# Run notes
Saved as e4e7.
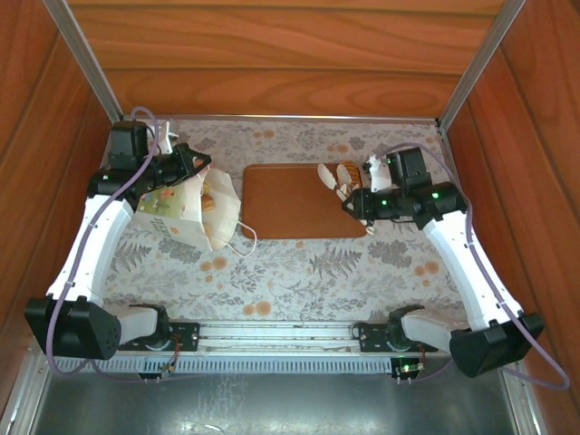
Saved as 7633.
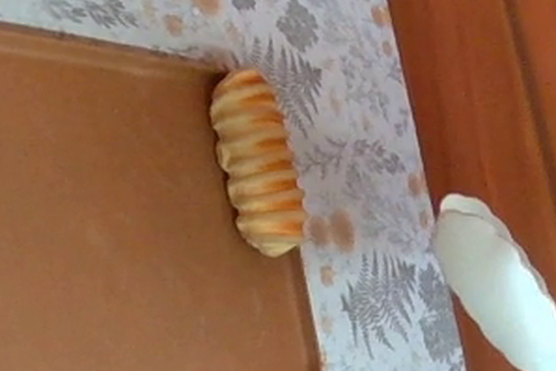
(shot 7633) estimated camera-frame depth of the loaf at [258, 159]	54.7 cm.
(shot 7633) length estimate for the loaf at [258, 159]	14.6 cm.
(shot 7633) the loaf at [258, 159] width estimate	5.6 cm.
